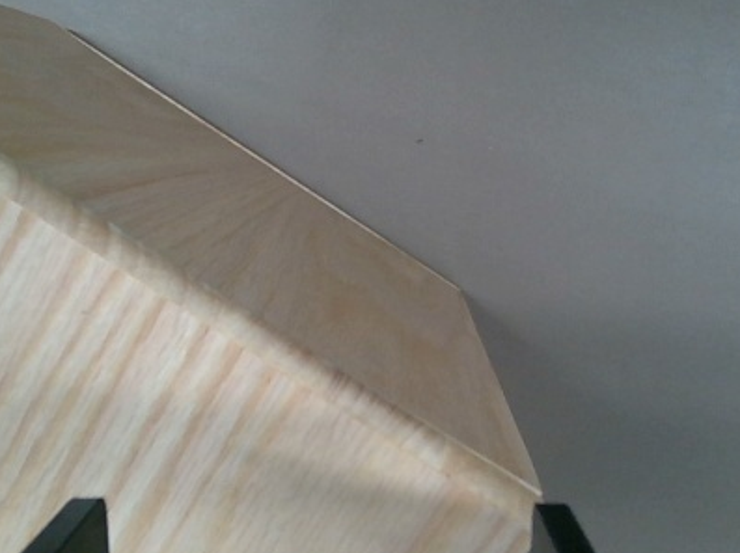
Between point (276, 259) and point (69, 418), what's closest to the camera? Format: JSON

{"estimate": "point (69, 418)"}

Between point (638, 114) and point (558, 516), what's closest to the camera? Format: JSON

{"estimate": "point (558, 516)"}

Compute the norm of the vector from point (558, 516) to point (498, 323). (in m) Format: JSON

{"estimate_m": 0.312}

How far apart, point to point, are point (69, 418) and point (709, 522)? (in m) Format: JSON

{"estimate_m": 0.415}

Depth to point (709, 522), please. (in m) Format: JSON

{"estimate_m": 0.467}

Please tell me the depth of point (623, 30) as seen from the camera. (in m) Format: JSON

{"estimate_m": 0.408}

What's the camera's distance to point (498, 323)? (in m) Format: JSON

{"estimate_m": 0.443}

